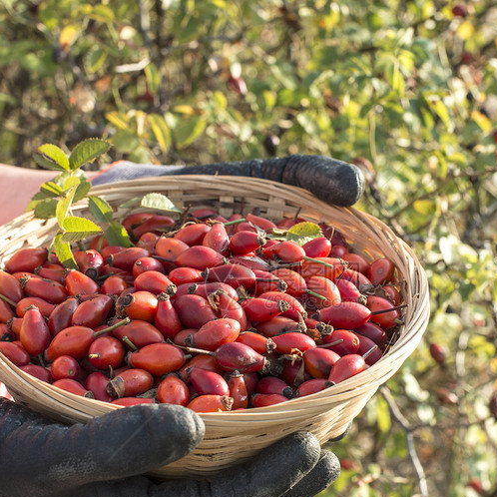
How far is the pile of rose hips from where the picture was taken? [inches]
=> I'd estimate 19 inches.
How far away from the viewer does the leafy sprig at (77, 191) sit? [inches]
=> Maybe 20 inches.
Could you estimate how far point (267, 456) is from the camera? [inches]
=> Looks like 17 inches.
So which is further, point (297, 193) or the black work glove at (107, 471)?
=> Probably point (297, 193).
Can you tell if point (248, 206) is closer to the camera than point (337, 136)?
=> yes
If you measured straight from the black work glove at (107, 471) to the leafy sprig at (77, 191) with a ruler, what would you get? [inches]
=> Looks like 6 inches.
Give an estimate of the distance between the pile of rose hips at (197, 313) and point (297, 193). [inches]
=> Roughly 4 inches in a straight line.
